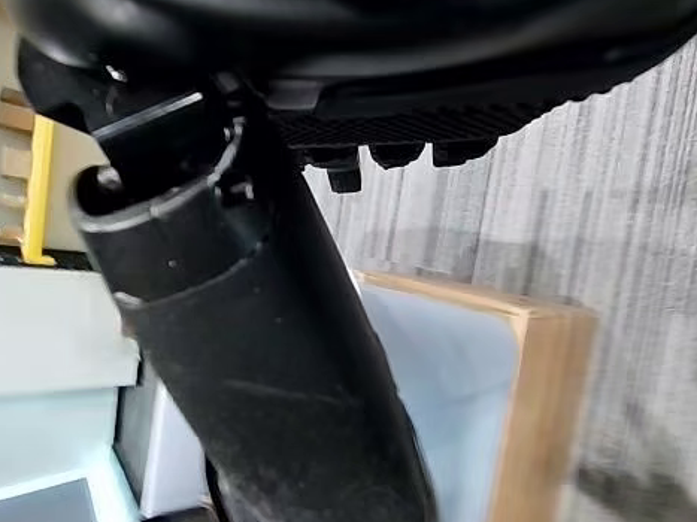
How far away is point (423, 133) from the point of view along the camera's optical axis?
3.16 inches

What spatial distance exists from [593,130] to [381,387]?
26.99 inches

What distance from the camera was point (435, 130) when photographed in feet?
0.260

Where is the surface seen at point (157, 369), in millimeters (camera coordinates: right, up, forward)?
(-30, -17, 69)

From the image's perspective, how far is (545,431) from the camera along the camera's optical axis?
59.5 cm

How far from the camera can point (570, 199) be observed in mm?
655

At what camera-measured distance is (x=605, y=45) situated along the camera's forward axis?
0.057 metres

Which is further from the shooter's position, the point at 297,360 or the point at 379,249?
the point at 379,249

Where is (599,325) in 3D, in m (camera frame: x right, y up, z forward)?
(0.337, -0.087, 0.610)

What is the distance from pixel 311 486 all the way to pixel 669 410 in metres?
0.621

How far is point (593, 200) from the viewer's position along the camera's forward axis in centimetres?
63.1

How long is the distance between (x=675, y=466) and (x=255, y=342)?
65.4 cm

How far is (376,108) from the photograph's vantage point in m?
0.069

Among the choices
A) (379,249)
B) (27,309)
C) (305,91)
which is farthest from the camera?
(27,309)

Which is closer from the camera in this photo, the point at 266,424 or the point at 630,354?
the point at 266,424

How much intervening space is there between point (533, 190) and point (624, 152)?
0.131 m

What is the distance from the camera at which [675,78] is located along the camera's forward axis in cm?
56.5

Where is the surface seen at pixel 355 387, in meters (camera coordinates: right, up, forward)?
(0.001, -0.021, 0.074)

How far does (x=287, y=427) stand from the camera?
0.072 metres

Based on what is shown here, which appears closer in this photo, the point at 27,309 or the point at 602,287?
the point at 602,287

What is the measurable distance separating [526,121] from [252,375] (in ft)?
0.207

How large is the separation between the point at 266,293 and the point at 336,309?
0.043 feet

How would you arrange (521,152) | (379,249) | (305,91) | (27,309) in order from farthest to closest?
1. (27,309)
2. (379,249)
3. (521,152)
4. (305,91)
